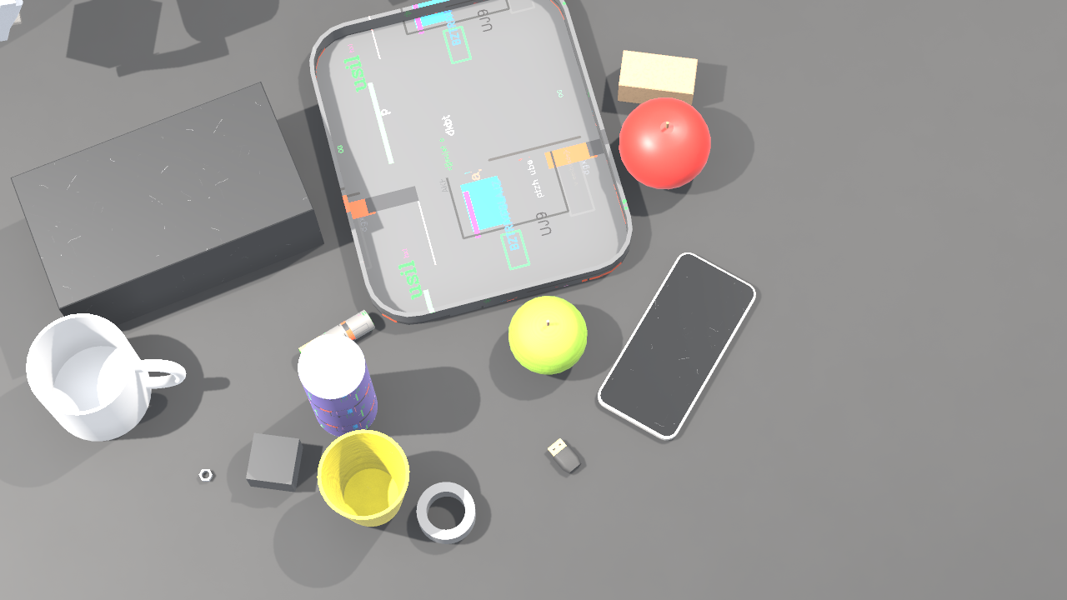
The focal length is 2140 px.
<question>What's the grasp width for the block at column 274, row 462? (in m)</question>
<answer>Approximately 0.04 m.</answer>
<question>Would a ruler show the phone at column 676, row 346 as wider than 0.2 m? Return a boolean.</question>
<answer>False</answer>
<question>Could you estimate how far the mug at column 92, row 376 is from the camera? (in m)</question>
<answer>Approximately 1.81 m.</answer>
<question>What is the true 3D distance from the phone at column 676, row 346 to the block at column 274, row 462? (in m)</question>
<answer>Approximately 0.35 m.</answer>
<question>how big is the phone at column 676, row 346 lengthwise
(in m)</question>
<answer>Approximately 0.15 m.</answer>
